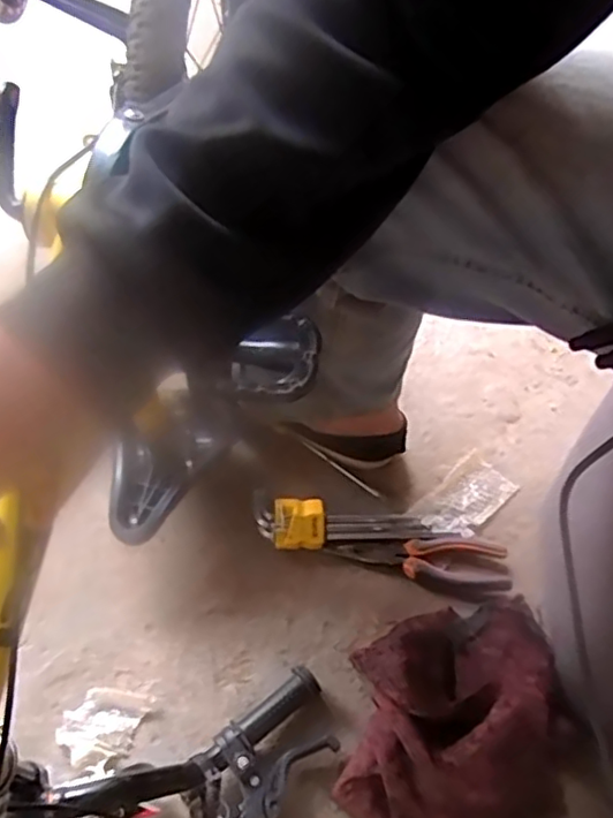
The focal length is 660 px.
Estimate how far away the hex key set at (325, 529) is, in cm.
71.4
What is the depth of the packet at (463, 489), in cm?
74.3
